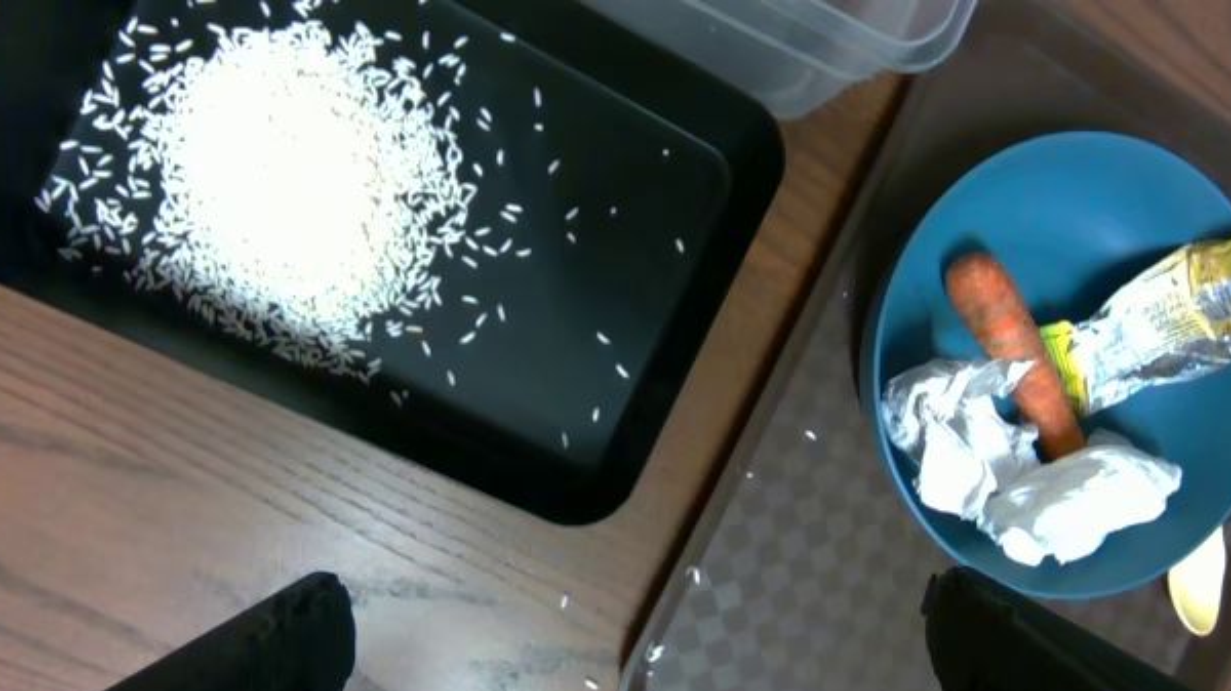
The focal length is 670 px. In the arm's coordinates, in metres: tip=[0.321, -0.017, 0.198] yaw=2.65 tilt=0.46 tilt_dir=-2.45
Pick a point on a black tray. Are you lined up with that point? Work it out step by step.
Black tray: pixel (651, 247)
Where the gripper would land: (544, 432)
Error right in the picture ~ 0.047 m
Error up in the picture ~ 0.083 m
Picture right, in the arm's axes = (cos(yaw), sin(yaw)) = (cos(2.65), sin(2.65)) = (-0.882, 0.472)
Picture up, in the arm's axes = (-sin(yaw), cos(yaw)) = (-0.472, -0.882)
Move = error right * picture right + error up * picture up = 0.047 * (-0.882, 0.472) + 0.083 * (-0.472, -0.882) = (-0.081, -0.051) m
Goal = tip + move = (0.321, -0.017) + (-0.081, -0.051) = (0.240, -0.068) m
Length of the move = sqrt((-0.081)**2 + (-0.051)**2) = 0.096 m
Lined up (within 0.02 m)? 0.096 >= 0.02, so no
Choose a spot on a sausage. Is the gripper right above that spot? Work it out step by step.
Sausage: pixel (1004, 341)
Where the gripper would land: (544, 432)
Error right in the picture ~ 0.207 m
Error up in the picture ~ 0.043 m
Picture right, in the arm's axes = (cos(yaw), sin(yaw)) = (cos(2.65), sin(2.65)) = (-0.882, 0.472)
Picture up, in the arm's axes = (-sin(yaw), cos(yaw)) = (-0.472, -0.882)
Move = error right * picture right + error up * picture up = 0.207 * (-0.882, 0.472) + 0.043 * (-0.472, -0.882) = (-0.203, 0.060) m
Goal = tip + move = (0.321, -0.017) + (-0.203, 0.060) = (0.118, 0.043) m
Length of the move = sqrt((-0.203)**2 + 0.060**2) = 0.212 m
Lined up (within 0.02 m)? 0.212 >= 0.02, so no
